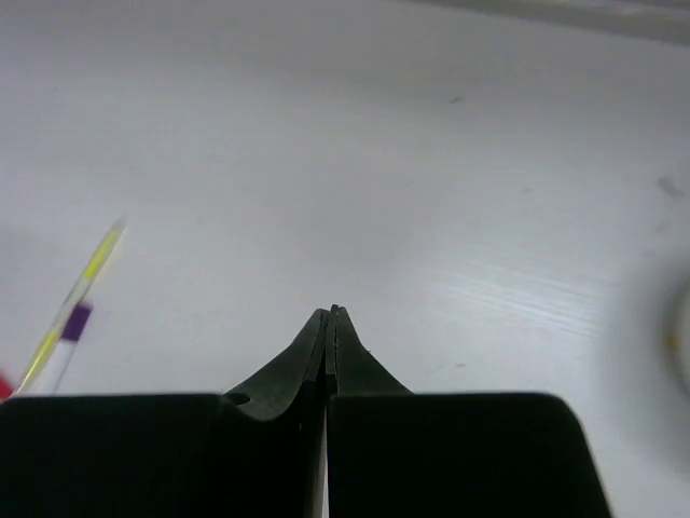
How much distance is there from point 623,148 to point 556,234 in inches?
3.33

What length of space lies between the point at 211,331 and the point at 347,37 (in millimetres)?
273

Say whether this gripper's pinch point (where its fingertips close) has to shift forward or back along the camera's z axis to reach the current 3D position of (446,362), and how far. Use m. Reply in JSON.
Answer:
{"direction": "forward", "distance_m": 0.149}

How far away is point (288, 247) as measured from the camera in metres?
0.33

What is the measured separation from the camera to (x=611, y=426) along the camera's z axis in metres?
0.28

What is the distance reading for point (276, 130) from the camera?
0.36 meters

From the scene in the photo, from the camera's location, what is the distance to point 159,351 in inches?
12.94

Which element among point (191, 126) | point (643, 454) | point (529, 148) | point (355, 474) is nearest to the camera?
point (355, 474)

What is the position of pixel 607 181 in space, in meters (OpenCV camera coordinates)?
(0.191, -0.059, 0.310)

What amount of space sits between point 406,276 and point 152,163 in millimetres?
239

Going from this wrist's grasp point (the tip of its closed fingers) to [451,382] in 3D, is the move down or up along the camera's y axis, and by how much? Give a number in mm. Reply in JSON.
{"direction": "down", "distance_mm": 64}

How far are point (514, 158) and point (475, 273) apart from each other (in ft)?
0.31

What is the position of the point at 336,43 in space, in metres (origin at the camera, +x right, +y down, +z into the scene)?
(-0.009, -0.190, 0.369)

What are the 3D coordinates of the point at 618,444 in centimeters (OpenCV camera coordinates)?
(17.5, 11.8, 27.2)

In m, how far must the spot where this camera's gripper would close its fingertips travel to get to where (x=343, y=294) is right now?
0.17

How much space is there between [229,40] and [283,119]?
0.10 m

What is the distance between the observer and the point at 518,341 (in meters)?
0.29

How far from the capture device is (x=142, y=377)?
326 millimetres

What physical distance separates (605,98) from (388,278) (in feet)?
0.71

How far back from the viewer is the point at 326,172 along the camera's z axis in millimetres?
342

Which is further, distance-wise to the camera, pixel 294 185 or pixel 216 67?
pixel 216 67

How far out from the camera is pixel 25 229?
0.37m

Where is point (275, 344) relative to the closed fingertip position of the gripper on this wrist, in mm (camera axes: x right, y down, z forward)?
(-48, 42, 168)

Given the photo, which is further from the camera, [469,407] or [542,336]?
[542,336]

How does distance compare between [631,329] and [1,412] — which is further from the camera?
[631,329]

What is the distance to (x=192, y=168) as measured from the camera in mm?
360

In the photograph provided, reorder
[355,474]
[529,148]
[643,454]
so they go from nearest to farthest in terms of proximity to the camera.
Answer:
1. [355,474]
2. [643,454]
3. [529,148]
